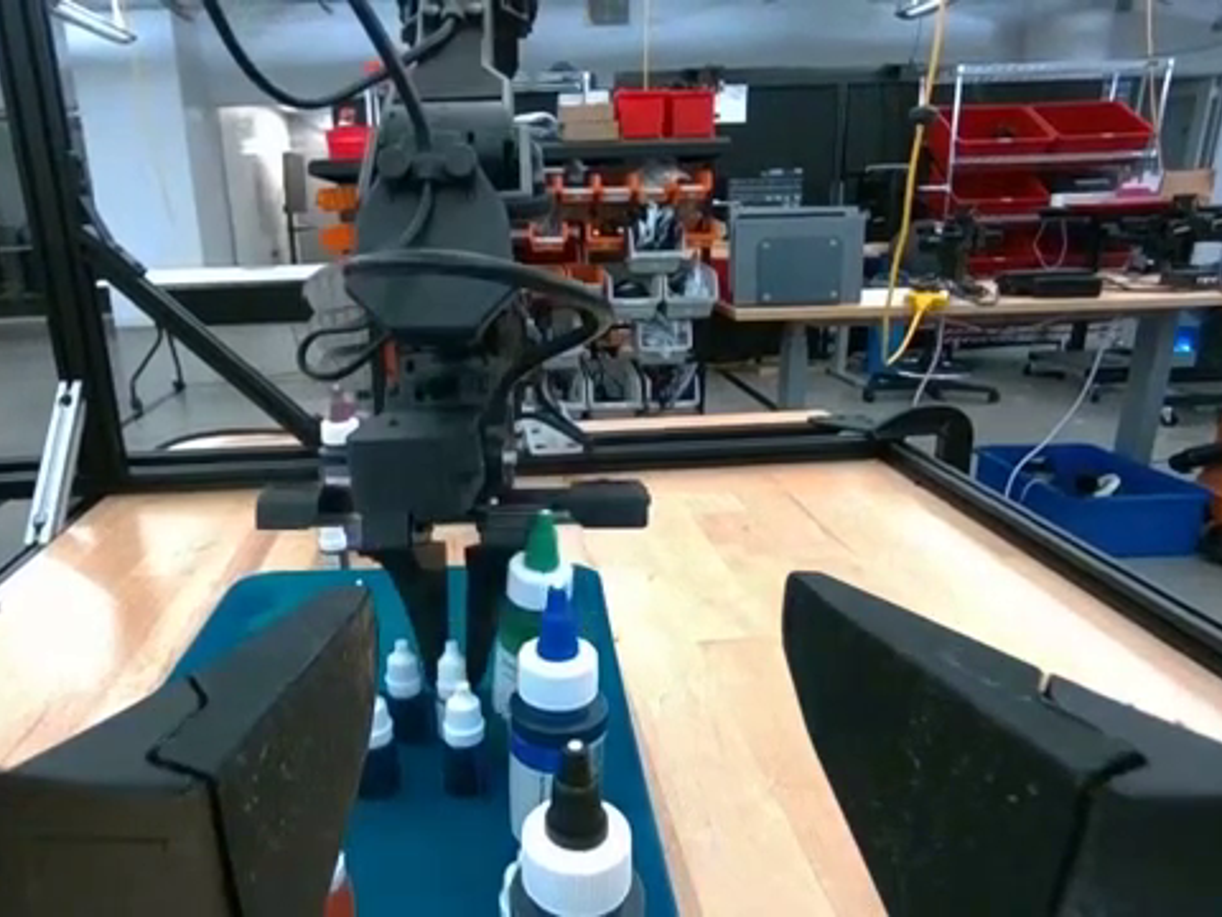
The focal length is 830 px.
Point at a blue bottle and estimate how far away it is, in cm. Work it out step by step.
Location: (561, 709)
Edges: (512, 713), (607, 713)
Span in pixels = 607 - 512 = 95 px
Actual span ≈ 3.2 cm
Depth = focal length · actual span / span in pixels = 830 · 3.2 / 95 = 28.0 cm
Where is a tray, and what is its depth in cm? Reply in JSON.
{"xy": [431, 844], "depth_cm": 33.5}
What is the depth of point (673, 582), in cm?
55.8
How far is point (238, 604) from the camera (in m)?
0.537
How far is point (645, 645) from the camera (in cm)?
47.9
